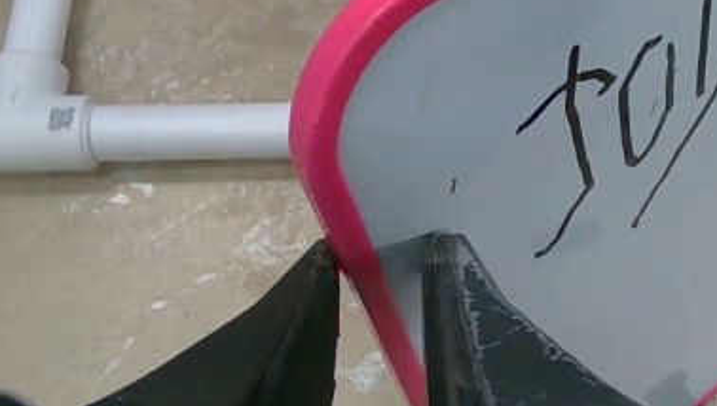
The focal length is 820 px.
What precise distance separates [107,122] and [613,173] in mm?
264

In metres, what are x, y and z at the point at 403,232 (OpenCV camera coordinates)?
(0.008, 0.005, 0.138)

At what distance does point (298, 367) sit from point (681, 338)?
0.655ft

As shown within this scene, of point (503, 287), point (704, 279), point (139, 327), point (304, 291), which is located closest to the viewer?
point (304, 291)

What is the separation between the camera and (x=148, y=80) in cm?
40.2

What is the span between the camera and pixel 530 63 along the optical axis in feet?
0.426

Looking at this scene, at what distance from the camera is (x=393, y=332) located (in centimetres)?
15.3

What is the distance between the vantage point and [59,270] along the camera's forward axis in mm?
374

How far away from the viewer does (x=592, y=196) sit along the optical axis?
16.8 centimetres

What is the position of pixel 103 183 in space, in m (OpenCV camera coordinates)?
(-0.116, -0.010, 0.386)

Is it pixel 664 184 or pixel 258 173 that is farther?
pixel 258 173

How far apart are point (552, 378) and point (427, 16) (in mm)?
52

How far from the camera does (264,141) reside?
1.231 ft

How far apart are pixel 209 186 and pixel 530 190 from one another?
0.831ft

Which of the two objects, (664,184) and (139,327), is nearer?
(664,184)

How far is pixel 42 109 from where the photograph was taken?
1.210 feet

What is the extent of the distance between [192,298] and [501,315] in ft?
0.911

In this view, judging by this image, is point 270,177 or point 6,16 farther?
point 6,16

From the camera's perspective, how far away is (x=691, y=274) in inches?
8.94

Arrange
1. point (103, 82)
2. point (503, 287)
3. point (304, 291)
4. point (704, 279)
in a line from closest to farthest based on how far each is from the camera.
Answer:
point (304, 291)
point (503, 287)
point (704, 279)
point (103, 82)

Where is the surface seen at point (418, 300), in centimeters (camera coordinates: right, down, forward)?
(1.1, 1.7, 15.0)

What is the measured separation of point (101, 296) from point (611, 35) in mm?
288

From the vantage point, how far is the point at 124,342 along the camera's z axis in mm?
365
